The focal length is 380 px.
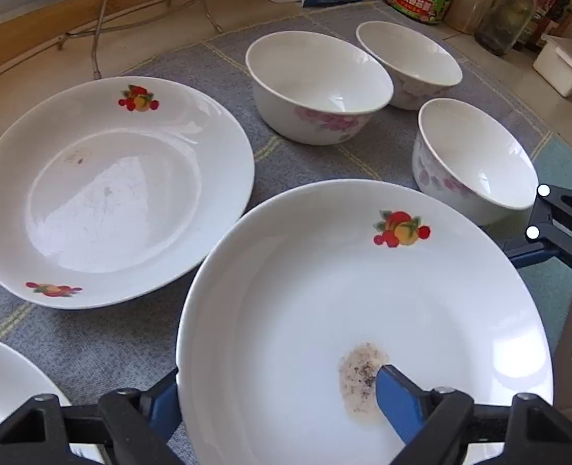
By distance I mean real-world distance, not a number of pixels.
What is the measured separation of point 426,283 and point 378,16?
444 millimetres

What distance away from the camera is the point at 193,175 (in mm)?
247

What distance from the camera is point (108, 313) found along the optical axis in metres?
0.193

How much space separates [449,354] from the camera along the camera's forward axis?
0.173 m

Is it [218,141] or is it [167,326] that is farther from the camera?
[218,141]

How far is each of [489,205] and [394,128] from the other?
0.128m

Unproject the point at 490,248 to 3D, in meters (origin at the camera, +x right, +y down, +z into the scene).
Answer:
(0.109, 0.006, 0.182)

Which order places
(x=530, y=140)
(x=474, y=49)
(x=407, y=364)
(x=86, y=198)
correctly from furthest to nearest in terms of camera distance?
(x=474, y=49), (x=530, y=140), (x=86, y=198), (x=407, y=364)

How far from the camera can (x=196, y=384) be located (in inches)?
4.97

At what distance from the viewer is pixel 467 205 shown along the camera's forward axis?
245mm

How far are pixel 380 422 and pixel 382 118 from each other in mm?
268

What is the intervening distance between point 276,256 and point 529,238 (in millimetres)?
139

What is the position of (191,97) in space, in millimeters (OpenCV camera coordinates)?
(-67, -99, 259)

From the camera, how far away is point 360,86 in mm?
295

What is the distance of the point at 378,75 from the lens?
284 millimetres

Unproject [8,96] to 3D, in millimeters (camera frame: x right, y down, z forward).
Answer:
(-262, -140, 278)

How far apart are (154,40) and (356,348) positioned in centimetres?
35.5

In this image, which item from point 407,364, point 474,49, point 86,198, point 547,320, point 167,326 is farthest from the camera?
point 474,49

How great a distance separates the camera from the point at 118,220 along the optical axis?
0.224 metres

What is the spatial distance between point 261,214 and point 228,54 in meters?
0.253

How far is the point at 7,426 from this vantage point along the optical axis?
0.065 metres

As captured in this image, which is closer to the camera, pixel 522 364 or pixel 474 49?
pixel 522 364

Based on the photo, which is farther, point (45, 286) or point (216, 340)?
point (45, 286)
